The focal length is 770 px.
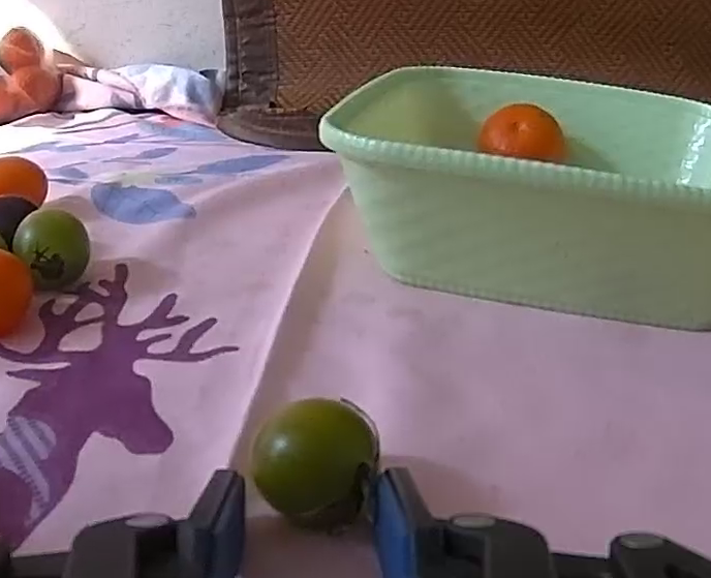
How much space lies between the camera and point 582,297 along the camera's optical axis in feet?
0.821

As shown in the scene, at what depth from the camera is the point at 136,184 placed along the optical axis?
14.13 inches

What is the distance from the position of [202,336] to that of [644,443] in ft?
0.442

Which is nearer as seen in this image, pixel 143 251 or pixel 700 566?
pixel 700 566

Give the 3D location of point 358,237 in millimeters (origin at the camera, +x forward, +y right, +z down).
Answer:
(304, 1, -20)

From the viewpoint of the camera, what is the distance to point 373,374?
0.219 metres

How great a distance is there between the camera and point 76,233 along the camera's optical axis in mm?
257

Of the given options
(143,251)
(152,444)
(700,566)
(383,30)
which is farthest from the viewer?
(383,30)

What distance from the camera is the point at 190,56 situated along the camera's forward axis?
21.12 inches

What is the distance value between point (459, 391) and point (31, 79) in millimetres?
434

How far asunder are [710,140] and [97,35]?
0.432 meters

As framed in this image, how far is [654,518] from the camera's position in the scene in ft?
0.557

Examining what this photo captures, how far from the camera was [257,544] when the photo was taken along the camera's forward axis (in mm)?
156

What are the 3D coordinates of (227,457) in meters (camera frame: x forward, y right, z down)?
(0.184, -0.031, 0.041)

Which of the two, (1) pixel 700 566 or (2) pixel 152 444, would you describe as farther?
(2) pixel 152 444

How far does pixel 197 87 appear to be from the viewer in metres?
0.500

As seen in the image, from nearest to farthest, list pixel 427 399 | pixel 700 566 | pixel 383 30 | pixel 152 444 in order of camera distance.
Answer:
pixel 700 566
pixel 152 444
pixel 427 399
pixel 383 30

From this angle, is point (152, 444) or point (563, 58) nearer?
point (152, 444)

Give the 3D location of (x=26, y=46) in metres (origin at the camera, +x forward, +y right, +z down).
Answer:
(0.512, -0.240, -0.181)

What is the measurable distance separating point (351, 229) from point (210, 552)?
220 mm

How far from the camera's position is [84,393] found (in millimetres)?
207

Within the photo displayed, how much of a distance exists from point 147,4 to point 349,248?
0.333 m

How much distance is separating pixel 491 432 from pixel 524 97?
229 mm
